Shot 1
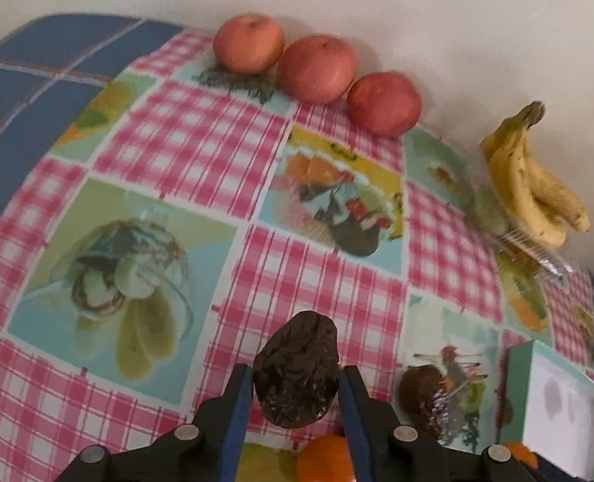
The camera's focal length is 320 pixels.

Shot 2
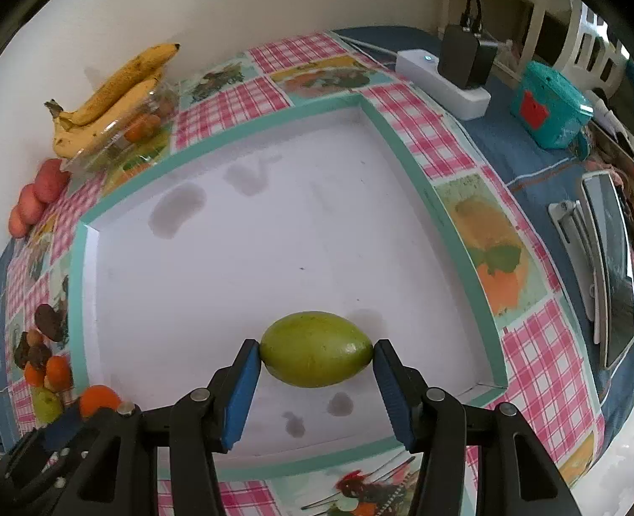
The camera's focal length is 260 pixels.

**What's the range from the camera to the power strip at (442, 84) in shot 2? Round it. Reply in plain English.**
That's 20 cm.

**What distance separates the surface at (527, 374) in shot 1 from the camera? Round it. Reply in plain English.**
20 cm.

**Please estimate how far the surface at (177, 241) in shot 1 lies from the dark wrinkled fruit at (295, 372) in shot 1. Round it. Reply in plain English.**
Roughly 11 cm in a straight line.

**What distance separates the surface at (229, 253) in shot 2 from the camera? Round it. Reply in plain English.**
17 cm from the camera.

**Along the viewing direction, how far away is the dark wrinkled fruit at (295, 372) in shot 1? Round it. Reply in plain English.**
Approximately 11 cm.

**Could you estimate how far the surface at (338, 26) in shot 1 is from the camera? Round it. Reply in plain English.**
Around 31 cm.

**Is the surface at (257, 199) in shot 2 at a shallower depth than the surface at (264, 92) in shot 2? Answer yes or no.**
Yes.

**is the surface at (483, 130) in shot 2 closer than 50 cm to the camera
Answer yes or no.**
Yes.

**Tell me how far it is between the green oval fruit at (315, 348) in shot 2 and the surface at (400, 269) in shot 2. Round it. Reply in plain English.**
approx 8 cm

